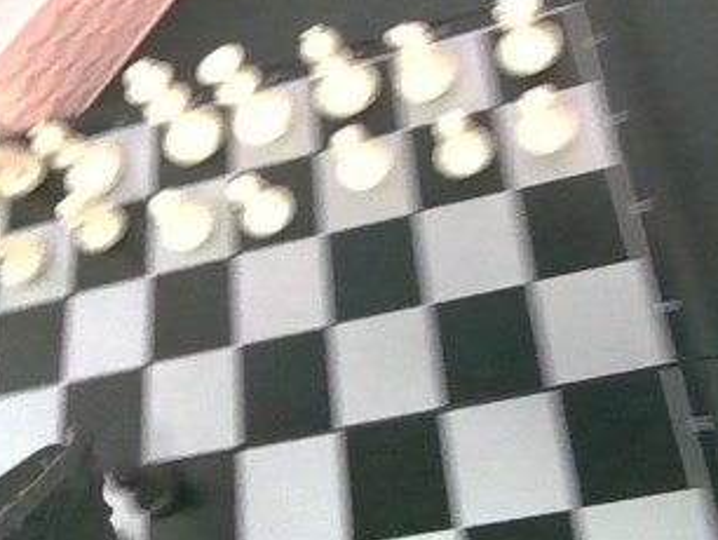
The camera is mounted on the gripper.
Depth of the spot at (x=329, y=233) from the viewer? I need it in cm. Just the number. 30.0
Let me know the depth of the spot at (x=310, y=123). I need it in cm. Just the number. 31.9
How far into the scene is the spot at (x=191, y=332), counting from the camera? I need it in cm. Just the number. 30.3
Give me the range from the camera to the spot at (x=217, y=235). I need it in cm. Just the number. 31.4
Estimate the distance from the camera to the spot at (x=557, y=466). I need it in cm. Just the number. 25.0
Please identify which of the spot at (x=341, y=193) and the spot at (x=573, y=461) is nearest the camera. spot at (x=573, y=461)
